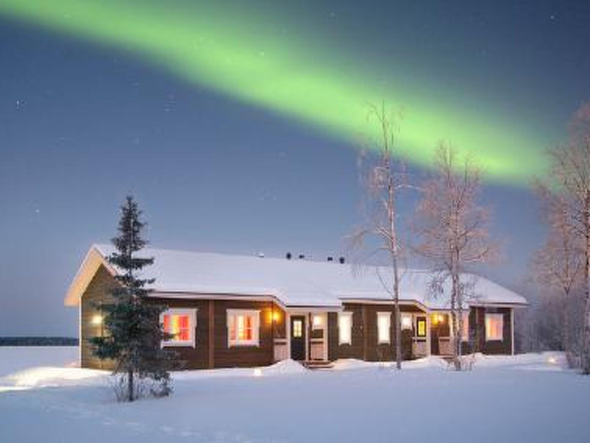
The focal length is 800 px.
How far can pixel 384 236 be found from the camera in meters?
34.7

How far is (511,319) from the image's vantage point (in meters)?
49.6

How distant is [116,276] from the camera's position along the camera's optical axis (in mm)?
23594

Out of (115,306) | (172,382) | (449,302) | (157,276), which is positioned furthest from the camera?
(449,302)

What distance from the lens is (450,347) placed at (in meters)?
44.6

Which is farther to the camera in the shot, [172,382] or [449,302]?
[449,302]

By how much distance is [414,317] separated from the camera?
43781 millimetres

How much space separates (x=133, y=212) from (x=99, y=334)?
13.6 meters

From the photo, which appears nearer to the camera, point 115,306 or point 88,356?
point 115,306

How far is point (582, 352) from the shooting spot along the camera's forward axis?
105ft

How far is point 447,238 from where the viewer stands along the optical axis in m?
35.0

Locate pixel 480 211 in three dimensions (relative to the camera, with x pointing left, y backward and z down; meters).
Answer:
(-8.13, -34.84, -0.43)

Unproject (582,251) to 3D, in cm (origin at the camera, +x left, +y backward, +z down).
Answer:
(-1123, -3120, 118)

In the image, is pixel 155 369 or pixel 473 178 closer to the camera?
pixel 155 369

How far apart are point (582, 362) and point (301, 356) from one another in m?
13.2

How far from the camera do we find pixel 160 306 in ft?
77.6

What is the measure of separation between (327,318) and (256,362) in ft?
16.5

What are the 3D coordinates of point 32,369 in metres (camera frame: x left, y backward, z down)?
(11.55, -35.06, 6.49)

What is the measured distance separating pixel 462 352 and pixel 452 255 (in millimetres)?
12733

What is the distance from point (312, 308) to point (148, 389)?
13.8 metres

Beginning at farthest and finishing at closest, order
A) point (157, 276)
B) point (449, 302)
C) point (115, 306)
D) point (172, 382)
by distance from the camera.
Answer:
point (449, 302)
point (157, 276)
point (172, 382)
point (115, 306)

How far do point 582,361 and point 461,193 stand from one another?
8492 millimetres

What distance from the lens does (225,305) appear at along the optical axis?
35.2 m
